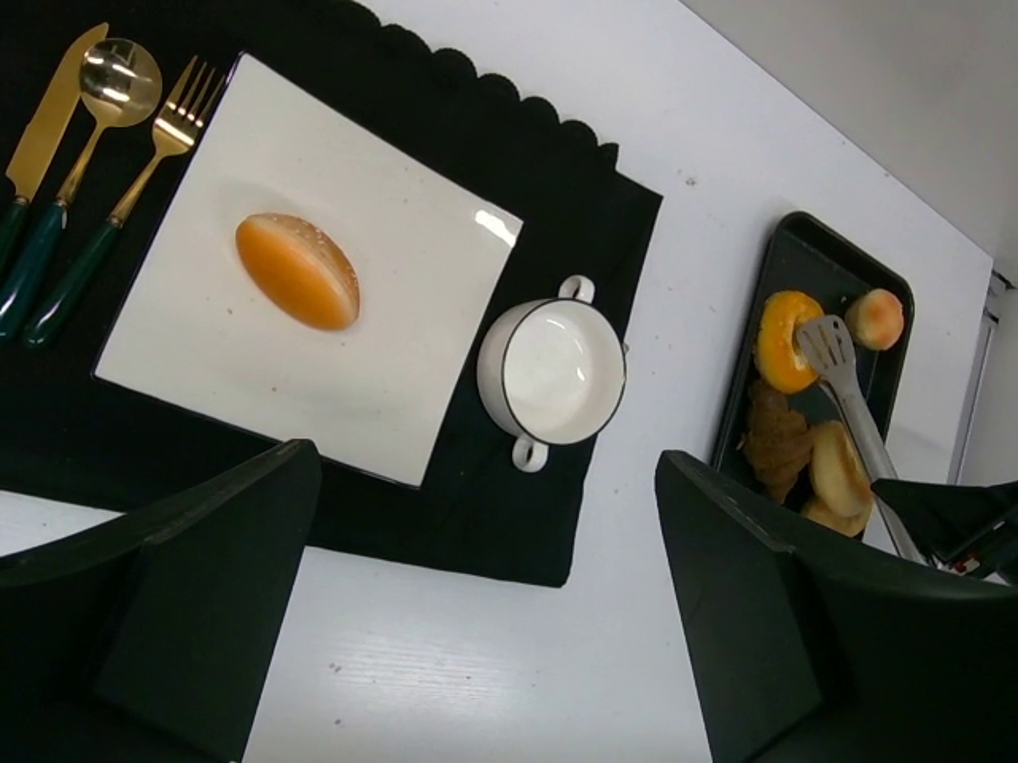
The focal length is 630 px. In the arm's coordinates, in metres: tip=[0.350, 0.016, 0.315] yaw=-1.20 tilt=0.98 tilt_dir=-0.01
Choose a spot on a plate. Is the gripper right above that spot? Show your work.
Plate: pixel (406, 223)
Spot straight below the gripper: (289, 410)
Gap right in the image ≈ 0.076 m
Gap up in the image ≈ 0.128 m
Image right, in the arm's axes = (cos(yaw), sin(yaw)) = (cos(-1.20), sin(-1.20)) = (0.362, -0.932)
Image up, in the arm's axes = (-sin(yaw), cos(yaw)) = (0.932, 0.362)
Move = gap right × image right + gap up × image up = 0.076 × (0.362, -0.932) + 0.128 × (0.932, 0.362) = (0.147, -0.024) m
Goal = tip + move = (0.350, 0.016) + (0.147, -0.024) = (0.497, -0.008) m
Distance to move = √(0.147² + (-0.024)²) = 0.149 m
Lined up (within 0.02 m)? 0.149 ≥ 0.02, so no
